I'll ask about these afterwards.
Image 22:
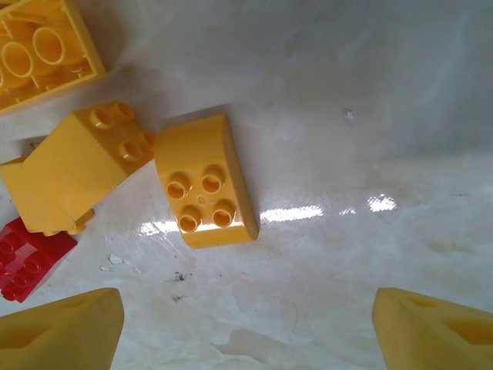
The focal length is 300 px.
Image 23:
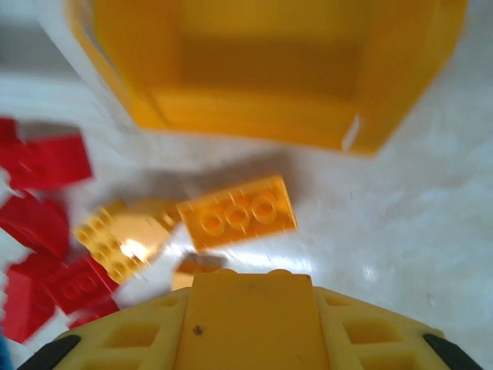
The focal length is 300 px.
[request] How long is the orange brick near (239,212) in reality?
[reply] approx. 6 cm
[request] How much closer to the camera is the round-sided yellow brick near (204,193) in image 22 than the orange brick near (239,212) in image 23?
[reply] 5 cm
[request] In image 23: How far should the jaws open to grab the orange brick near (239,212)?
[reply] approx. 3 cm
